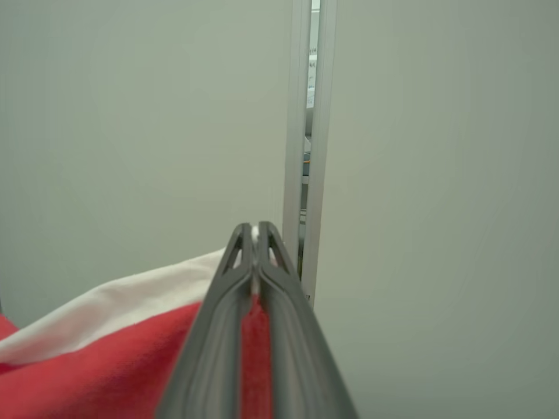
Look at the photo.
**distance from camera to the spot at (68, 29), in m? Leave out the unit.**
0.538

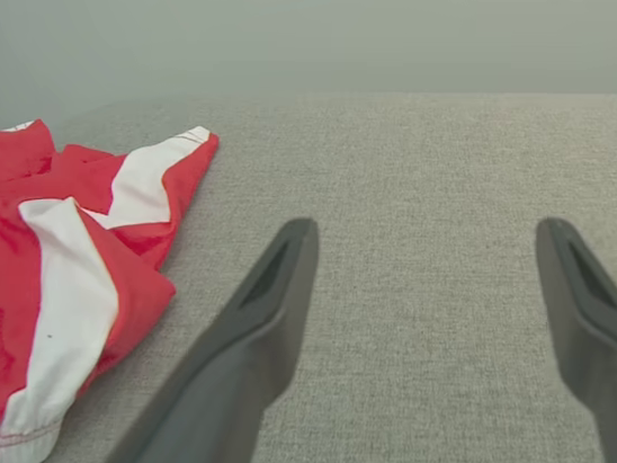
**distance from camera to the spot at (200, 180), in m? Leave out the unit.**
0.352

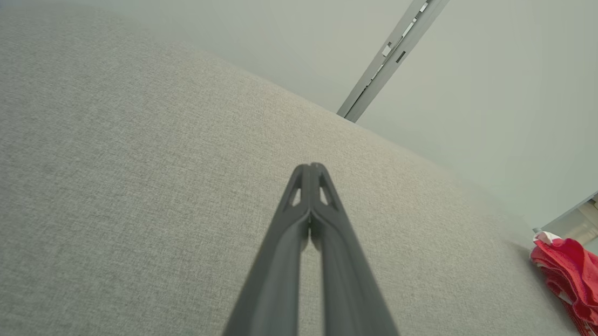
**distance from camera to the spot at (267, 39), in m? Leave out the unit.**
0.693

